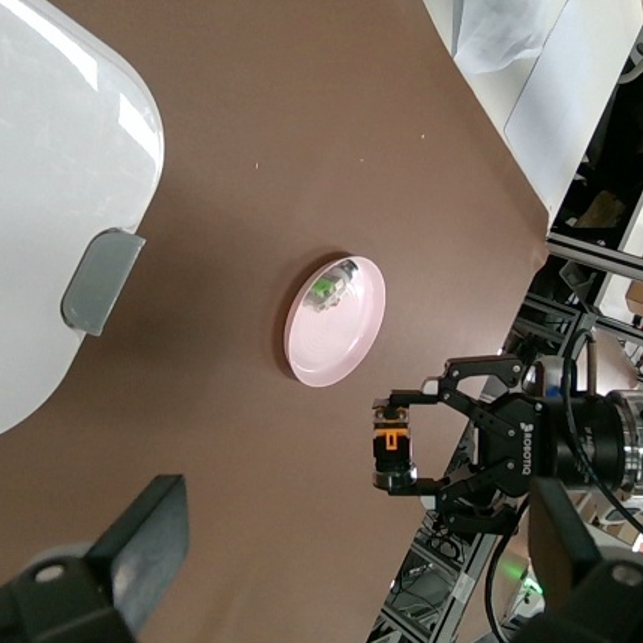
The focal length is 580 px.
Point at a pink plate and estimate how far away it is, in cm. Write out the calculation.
Position in the image: (349, 349)
Edge pixels: (302, 383), (365, 258)
Size in pixels = sqrt((365 - 302)^2 + (383 - 258)^2) = 140 px
Physical size: about 18.3 cm
Depth = focal length * physical size / size in pixels = 580 * 18.3 / 140 = 75.8 cm
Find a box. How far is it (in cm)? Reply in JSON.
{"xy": [2, 222], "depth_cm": 28.9}
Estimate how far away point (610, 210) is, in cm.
211.2
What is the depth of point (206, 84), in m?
0.52
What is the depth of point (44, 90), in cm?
28.6
